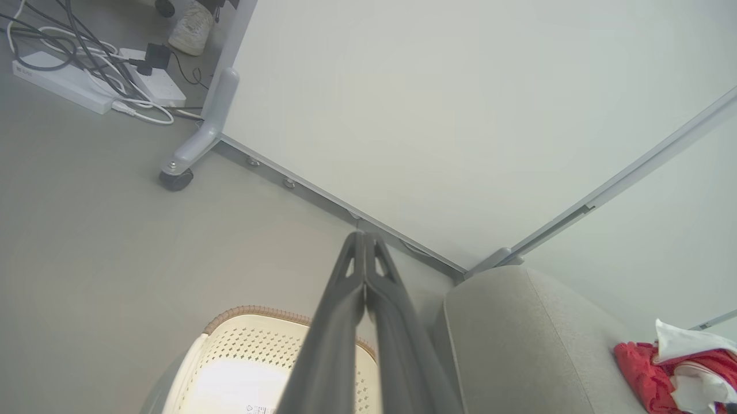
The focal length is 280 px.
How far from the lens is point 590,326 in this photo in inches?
20.37

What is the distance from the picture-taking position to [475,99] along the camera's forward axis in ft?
2.03

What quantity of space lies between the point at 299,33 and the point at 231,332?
0.54m

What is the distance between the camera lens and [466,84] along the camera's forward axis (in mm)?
599

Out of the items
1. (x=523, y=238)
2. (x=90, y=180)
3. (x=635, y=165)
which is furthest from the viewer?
(x=523, y=238)

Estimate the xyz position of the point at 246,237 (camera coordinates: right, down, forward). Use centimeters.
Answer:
(-26.9, 8.5, 62.4)

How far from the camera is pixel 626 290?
105.5 centimetres

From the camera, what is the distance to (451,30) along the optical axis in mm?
534

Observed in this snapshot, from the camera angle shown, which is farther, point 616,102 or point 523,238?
point 523,238

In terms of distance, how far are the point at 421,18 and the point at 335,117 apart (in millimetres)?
267

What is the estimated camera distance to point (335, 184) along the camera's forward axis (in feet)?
2.57

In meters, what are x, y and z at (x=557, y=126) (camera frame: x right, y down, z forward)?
(0.450, -0.172, 0.651)

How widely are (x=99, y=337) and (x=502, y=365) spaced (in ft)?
2.10

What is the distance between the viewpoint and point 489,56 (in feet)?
1.84

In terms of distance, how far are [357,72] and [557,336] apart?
0.63 meters

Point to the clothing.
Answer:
[674, 368]

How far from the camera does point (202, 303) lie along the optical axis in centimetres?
48.1

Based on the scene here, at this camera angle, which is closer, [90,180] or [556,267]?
[90,180]

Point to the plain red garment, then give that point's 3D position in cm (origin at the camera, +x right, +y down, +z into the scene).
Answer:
(638, 368), at (44.9, 28.0, 43.3)
